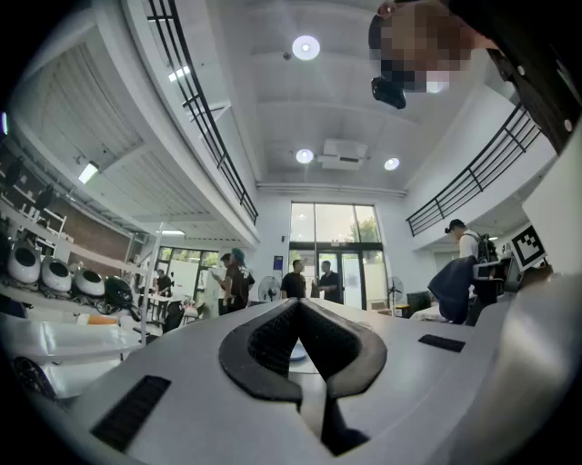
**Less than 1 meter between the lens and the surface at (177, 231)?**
nope

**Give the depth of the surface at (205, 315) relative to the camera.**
The camera is 3.11 meters from the surface at (205, 315).

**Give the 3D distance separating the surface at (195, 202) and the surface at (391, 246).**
About 5.91 meters, straight-line.

